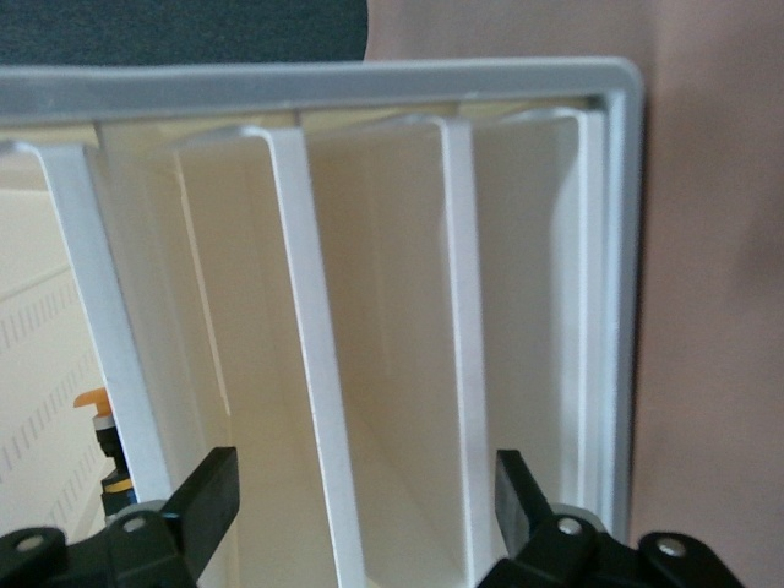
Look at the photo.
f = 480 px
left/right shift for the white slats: left 0.016 metres
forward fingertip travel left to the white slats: 0.012 metres
